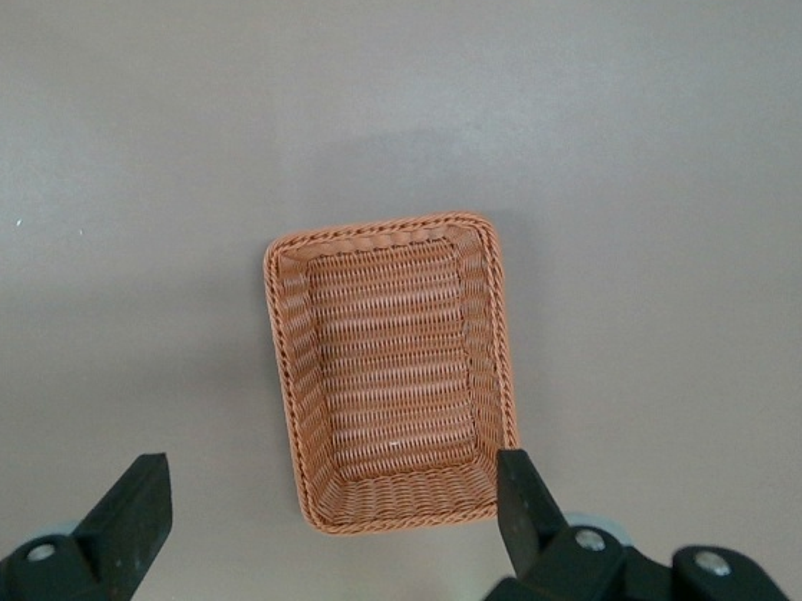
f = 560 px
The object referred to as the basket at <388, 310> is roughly 0.339 m long.
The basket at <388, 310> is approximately 0.242 m in width.
